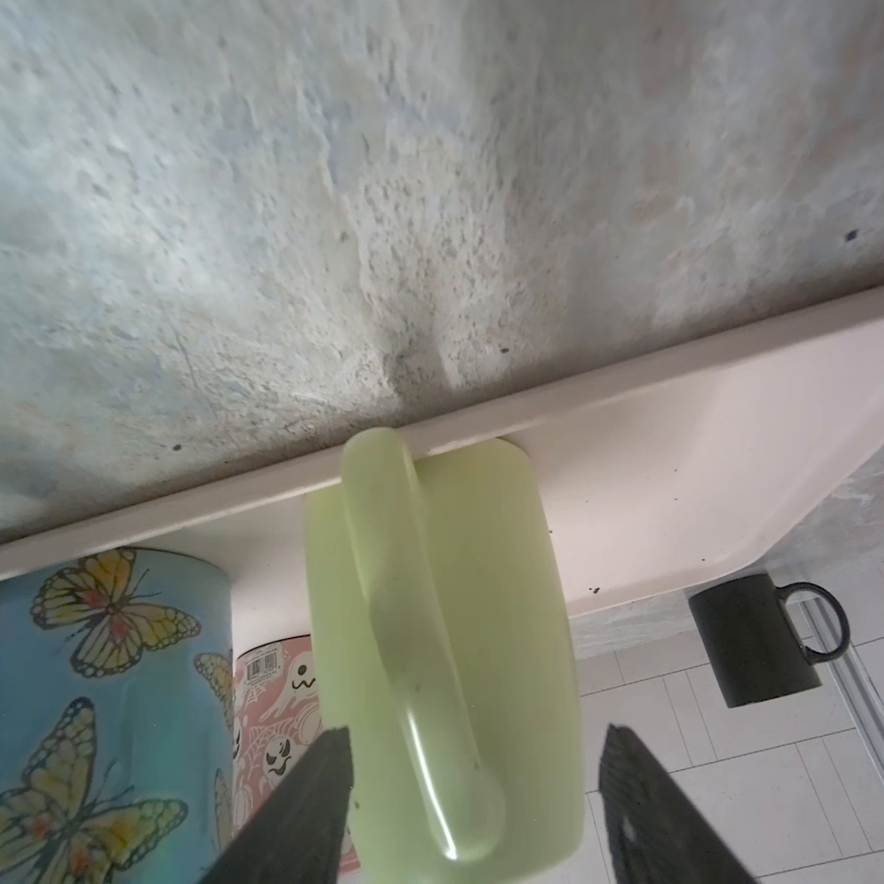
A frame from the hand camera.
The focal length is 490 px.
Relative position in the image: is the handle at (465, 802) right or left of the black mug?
left
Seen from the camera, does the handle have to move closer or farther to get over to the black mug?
farther
